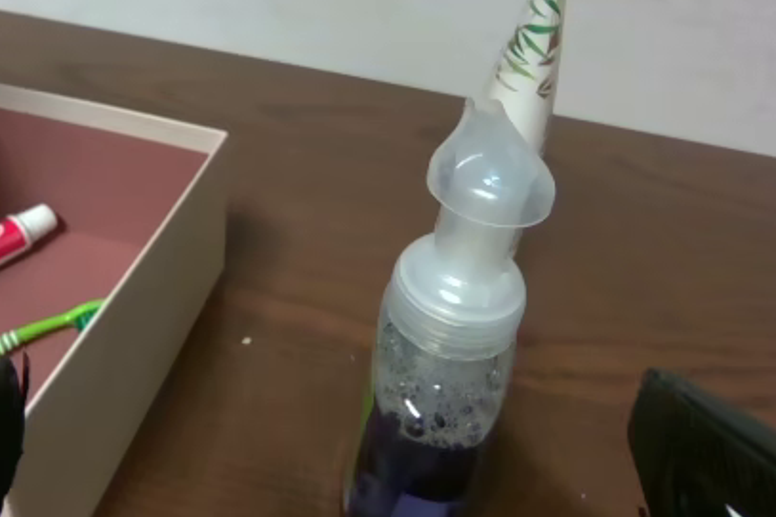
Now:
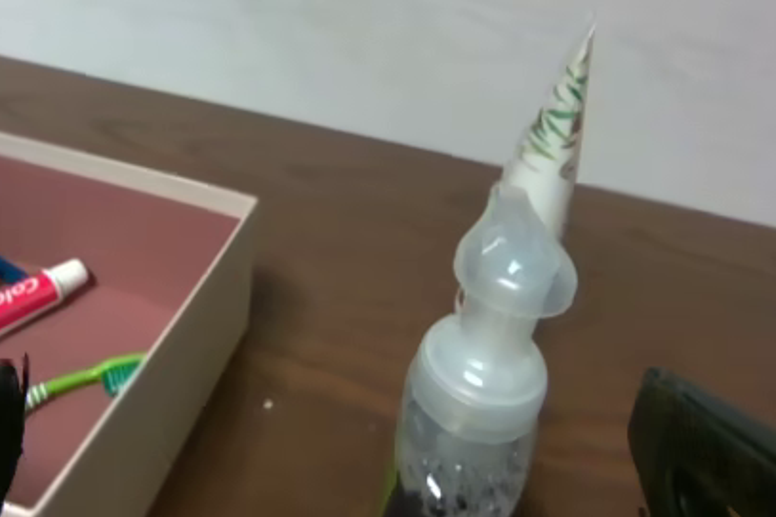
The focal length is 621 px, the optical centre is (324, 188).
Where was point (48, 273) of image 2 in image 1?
[15, 219]
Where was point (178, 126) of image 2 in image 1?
[146, 69]
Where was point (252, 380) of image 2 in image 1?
[230, 317]
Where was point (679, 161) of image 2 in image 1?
[658, 88]
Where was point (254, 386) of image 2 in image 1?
[232, 323]
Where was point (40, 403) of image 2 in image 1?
[13, 349]
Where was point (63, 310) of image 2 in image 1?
[32, 256]
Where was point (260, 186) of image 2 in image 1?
[233, 125]
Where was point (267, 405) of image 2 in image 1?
[246, 340]
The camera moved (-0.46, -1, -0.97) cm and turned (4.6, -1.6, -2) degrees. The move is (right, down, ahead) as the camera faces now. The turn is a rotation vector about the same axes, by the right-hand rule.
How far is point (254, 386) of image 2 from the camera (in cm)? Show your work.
Same point in image 1: (232, 323)
Lens distortion: small
With the camera's turn undone = (232, 323) rotated by (-4.6, 1.6, 2) degrees = (242, 373)
Shift in y = 373 − 386 = -13 px
Pixels from centre = 373 − 188 = 185 px
Depth = (focal length × move down − pixels from centre × move ahead) / shift = (621 × (-1) − 185 × (-0.97)) / (-13) = (-621 − (-179.45)) / (-13) = -441.55 / (-13) = 34.0 cm
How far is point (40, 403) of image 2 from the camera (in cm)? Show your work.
Same point in image 1: (13, 349)
Lens distortion: small
With the camera's turn undone = (13, 349) rotated by (-4.6, 1.6, 2) degrees = (21, 390)
Shift in x = 21 − 40 = -19 px
Pixels from centre = 21 − 324 = -303 px
Depth = (focal length × move right − pixels from centre × move ahead) / shift = (621 × (-0.46) − (-303) × (-0.97)) / (-19) = (-285.66 − 293.91) / (-19) = -579.57 / (-19) = 30.5 cm
